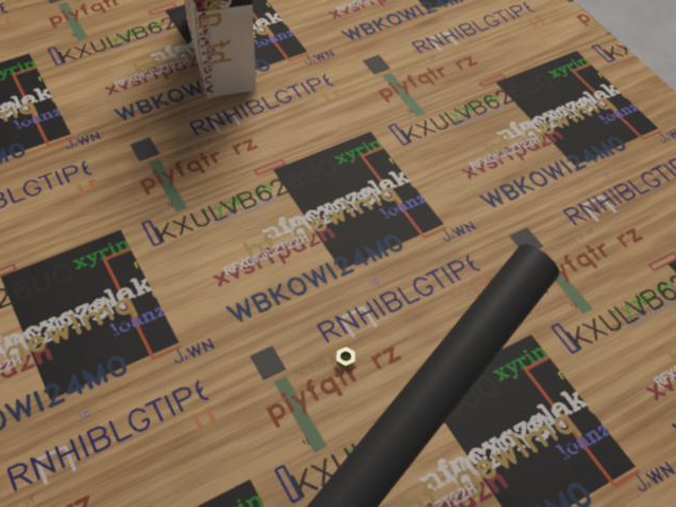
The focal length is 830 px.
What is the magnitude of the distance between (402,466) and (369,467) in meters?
0.014

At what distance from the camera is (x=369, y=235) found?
20.41 inches

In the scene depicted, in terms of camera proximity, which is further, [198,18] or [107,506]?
[198,18]

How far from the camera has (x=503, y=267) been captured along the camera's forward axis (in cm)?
36.4

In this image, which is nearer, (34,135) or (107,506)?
(107,506)

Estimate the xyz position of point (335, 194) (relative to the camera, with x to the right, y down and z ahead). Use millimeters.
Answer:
(-2, -38, 536)

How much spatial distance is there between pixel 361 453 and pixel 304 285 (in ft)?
0.588

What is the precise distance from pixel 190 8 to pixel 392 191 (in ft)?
0.620

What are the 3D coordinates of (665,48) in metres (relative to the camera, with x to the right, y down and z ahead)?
(0.727, -0.456, 1.864)

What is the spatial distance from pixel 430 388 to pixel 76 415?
0.206 m

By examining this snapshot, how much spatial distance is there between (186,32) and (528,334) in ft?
1.102

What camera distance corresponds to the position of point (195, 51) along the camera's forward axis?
0.598 m

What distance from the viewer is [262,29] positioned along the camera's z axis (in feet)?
2.051

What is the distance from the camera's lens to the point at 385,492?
32.6 centimetres

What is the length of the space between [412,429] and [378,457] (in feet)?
0.058

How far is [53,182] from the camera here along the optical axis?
0.531 metres

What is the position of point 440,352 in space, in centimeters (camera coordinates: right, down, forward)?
(4.2, 4.1, 34.5)

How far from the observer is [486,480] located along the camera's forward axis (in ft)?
1.413

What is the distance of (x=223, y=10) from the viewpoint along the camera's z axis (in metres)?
0.524

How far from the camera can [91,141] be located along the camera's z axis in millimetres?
553
